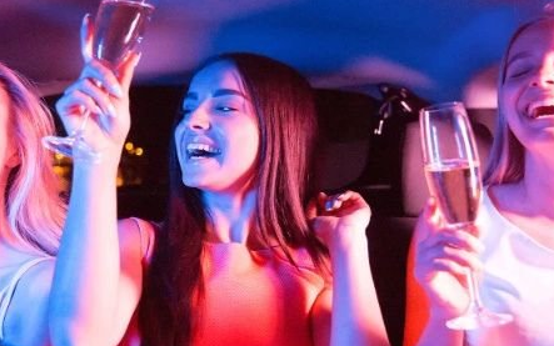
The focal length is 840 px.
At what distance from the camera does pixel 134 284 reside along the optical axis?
111 cm

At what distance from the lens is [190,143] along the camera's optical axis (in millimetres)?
1134

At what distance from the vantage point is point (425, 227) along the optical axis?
1089mm

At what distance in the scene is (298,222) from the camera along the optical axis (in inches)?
45.6

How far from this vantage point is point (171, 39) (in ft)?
3.73

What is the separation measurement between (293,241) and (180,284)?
0.17 metres

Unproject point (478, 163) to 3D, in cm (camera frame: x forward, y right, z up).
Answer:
(95, 22, 1)

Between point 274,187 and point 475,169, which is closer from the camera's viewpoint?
point 475,169

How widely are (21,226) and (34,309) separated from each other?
4.9 inches

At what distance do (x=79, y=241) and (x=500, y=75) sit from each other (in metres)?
0.60

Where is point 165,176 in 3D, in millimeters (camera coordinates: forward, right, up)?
(1149, -153, -5)

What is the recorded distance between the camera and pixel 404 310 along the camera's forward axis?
113 centimetres

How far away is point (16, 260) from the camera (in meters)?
1.12

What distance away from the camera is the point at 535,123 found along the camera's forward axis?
1.12 meters

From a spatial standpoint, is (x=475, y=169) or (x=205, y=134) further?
(x=205, y=134)

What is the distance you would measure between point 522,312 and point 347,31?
17.0 inches

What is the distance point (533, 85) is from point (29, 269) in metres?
0.70

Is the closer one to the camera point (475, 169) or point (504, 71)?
point (475, 169)

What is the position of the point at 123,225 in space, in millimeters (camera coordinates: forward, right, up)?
(1124, -207, -71)

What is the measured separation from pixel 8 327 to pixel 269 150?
42 cm

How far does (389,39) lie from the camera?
117cm
